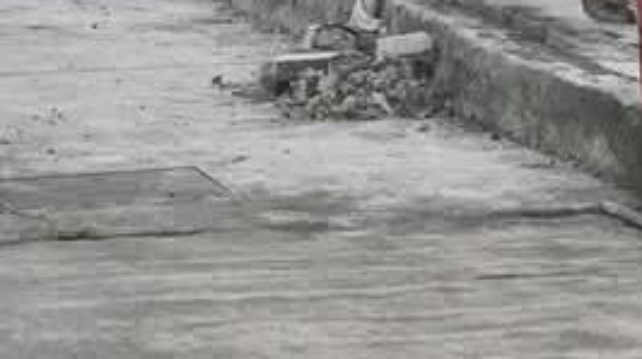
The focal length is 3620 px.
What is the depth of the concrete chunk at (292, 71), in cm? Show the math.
Edges: (262, 90), (334, 51)
Actual size ≈ 28.7 cm
Apparent size = √((334 - 262)² + (90 - 51)²) = 82 px
Depth = focal length · actual size / apparent size = 3620 · 28.7 / 82 = 1267.0 cm
